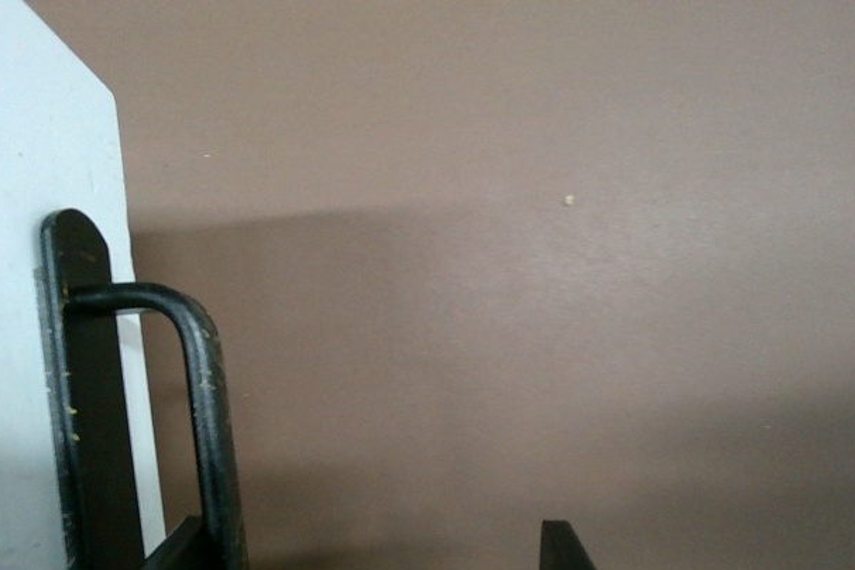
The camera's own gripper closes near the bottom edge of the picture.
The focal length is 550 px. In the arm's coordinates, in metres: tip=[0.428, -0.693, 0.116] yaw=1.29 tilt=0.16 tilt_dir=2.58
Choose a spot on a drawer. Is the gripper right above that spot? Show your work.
Drawer: at (16, 282)
Spot straight below the gripper: (386, 479)
Error right in the image: about -0.091 m
Error up in the image: about 0.078 m
Image right, in the arm's axes = (cos(yaw), sin(yaw)) = (cos(1.29), sin(1.29)) = (0.277, 0.961)
Image up, in the arm's axes = (-sin(yaw), cos(yaw)) = (-0.961, 0.277)
Move = error right * image right + error up * image up = -0.091 * (0.277, 0.961) + 0.078 * (-0.961, 0.277) = (-0.100, -0.066) m
Goal = tip + move = (0.428, -0.693) + (-0.100, -0.066) = (0.328, -0.759) m
Distance to move = sqrt((-0.100)^2 + (-0.066)^2) = 0.120 m
Lined up (within 0.02 m)? 0.120 >= 0.02, so no
